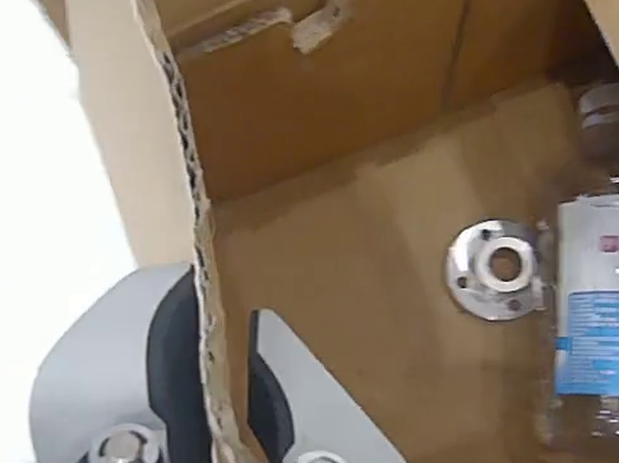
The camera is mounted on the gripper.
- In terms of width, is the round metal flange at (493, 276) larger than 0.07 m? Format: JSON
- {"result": false}
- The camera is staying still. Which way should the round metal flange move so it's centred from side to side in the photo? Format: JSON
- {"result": "left"}
